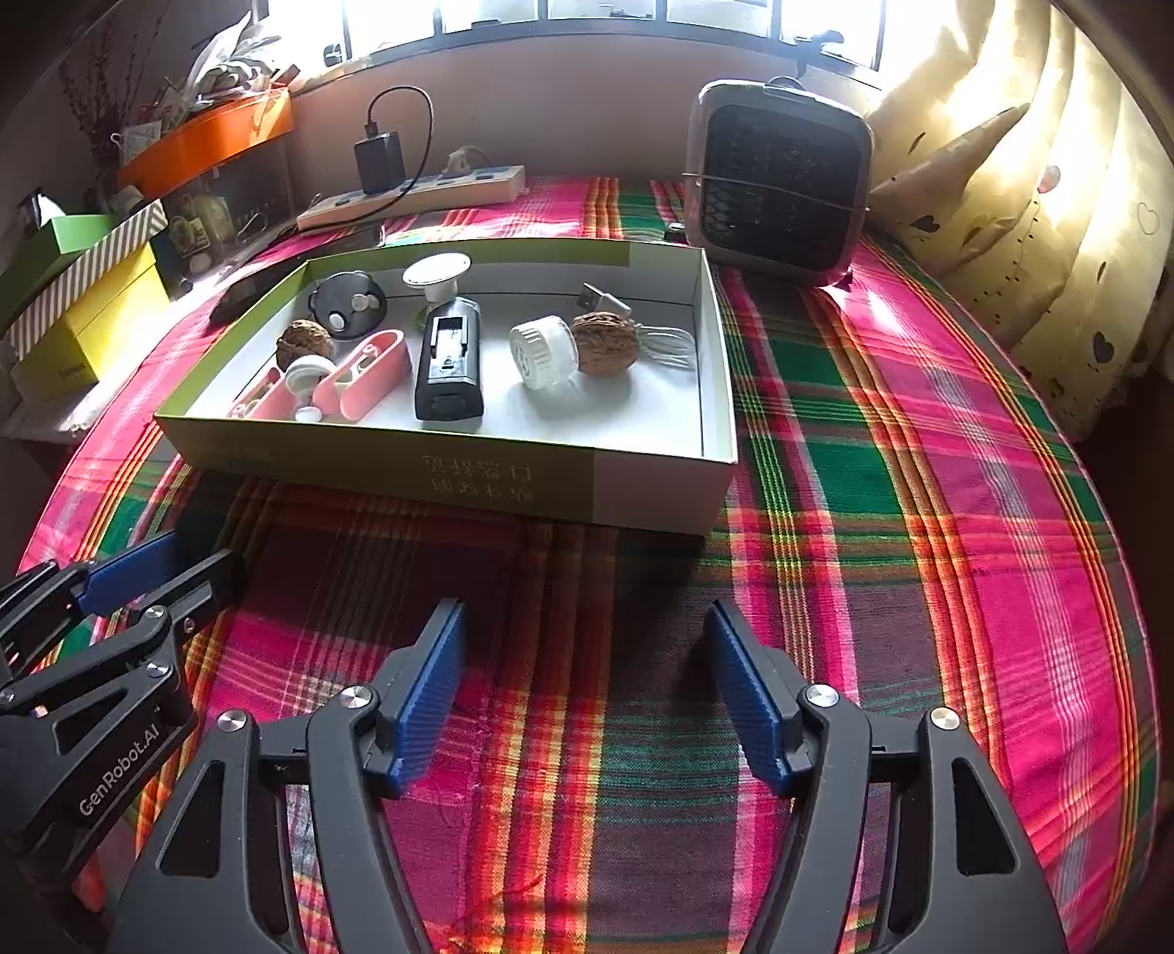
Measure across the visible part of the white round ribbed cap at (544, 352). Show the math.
Physical span: about 2.9 cm
Edge pixels: (535, 320), (555, 390)
Span in pixels = sqrt((555 - 535)^2 + (390 - 320)^2) = 73 px
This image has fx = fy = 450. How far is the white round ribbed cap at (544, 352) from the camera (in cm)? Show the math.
Depth = focal length * physical span / span in pixels = 450 * 2.9 / 73 = 17.9 cm
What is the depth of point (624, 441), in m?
0.17
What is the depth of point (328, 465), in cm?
13.9
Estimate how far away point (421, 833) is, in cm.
8.6
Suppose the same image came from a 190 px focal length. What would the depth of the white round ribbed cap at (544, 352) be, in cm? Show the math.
Depth = focal length * physical span / span in pixels = 190 * 2.9 / 73 = 7.5 cm
